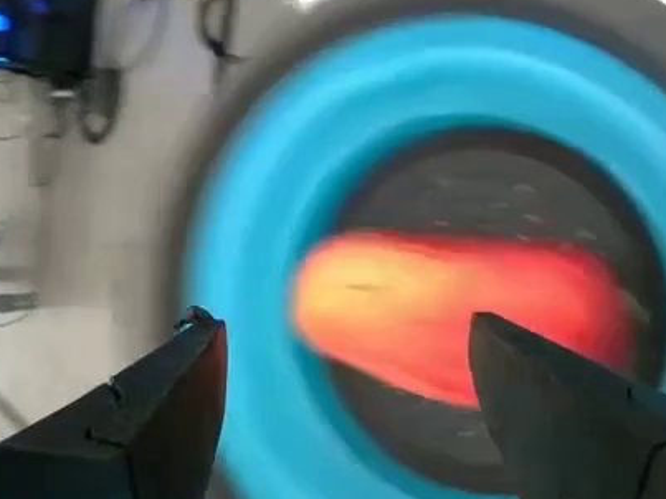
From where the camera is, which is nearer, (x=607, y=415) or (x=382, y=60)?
(x=607, y=415)

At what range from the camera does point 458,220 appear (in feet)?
0.689

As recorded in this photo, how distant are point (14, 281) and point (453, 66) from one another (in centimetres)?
290.7

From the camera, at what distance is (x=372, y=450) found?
0.215 metres

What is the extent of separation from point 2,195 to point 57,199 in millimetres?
559

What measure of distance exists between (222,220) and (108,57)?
221.6cm

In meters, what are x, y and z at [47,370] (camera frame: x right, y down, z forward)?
(-1.323, 0.562, 2.386)

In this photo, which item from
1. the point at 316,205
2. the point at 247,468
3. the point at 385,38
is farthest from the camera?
the point at 316,205

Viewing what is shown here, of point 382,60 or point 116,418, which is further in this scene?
point 382,60

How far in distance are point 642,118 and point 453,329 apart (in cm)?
7.8

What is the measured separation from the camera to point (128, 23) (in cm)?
202.0

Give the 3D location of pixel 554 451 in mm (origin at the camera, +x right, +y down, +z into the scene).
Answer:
(32, 29, 80)

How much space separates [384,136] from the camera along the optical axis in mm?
207

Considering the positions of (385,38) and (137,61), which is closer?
(385,38)

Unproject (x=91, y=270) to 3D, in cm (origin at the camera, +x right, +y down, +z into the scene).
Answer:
(-100.7, 8.6, 216.2)

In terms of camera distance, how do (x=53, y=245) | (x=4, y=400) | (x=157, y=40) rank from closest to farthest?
(x=157, y=40)
(x=53, y=245)
(x=4, y=400)

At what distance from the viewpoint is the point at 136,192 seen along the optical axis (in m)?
1.984

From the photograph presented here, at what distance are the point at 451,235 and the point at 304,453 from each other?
101mm

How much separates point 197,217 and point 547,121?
0.419ft

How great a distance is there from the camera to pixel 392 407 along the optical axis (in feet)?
0.713

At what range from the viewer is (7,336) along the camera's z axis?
2.618m

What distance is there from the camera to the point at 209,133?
0.192m

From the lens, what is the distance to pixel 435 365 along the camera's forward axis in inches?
6.78
